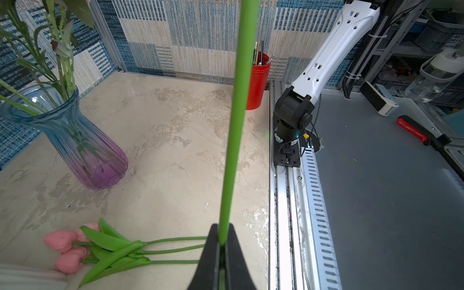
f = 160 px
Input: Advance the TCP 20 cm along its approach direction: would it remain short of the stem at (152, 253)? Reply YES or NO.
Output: NO
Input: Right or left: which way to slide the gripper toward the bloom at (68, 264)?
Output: left
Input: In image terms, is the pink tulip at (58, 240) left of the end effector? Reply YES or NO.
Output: YES
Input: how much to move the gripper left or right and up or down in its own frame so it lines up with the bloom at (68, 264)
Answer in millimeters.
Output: 271 mm left; 220 mm down
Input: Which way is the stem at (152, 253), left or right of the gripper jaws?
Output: left
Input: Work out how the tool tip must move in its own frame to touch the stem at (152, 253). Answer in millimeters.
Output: 141 mm left; 239 mm down; 128 mm forward
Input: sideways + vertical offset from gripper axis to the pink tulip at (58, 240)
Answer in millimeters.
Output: 289 mm left; 186 mm down
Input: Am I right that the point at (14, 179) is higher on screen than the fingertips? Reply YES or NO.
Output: YES
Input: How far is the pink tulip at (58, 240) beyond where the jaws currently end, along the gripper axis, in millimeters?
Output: 117 mm
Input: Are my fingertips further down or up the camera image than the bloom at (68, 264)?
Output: up
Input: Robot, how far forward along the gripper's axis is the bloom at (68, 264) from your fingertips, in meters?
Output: 0.10 m
